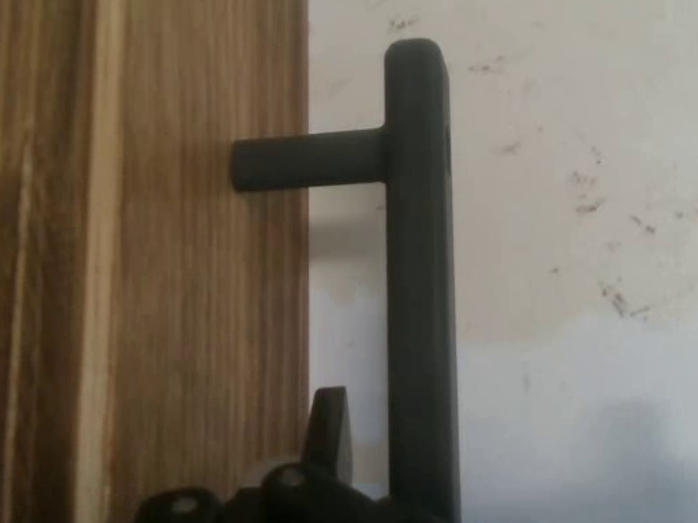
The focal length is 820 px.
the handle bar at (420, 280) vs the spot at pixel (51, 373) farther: The handle bar at (420, 280).
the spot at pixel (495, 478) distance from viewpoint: 25 cm.
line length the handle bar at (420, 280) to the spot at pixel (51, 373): 8 cm.
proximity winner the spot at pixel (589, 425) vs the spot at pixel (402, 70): The spot at pixel (402, 70).
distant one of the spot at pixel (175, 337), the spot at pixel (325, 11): The spot at pixel (325, 11).
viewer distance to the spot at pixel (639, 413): 24 cm.
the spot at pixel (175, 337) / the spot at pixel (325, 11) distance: 15 cm.
